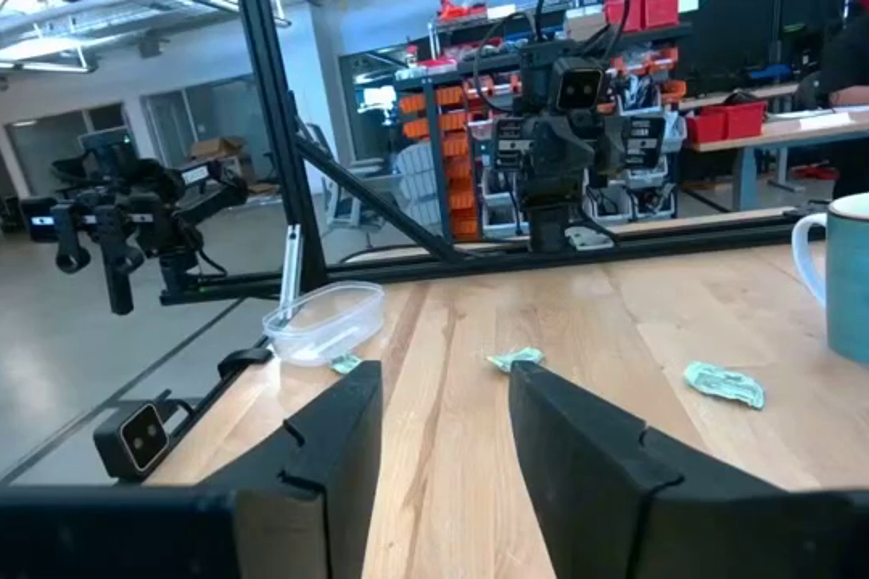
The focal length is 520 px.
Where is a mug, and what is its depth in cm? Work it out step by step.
Pixel: (861, 295)
Endpoints: (848, 197), (848, 357)
Apparent size = 357 - 197 = 160 px
Physical size ≈ 12.7 cm
Depth = focal length · physical size / apparent size = 520 · 12.7 / 160 = 41.3 cm
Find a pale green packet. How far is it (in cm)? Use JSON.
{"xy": [715, 380], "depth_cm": 40.5}
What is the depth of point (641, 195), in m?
2.205
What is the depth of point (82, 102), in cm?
507.9
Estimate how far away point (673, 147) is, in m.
2.053
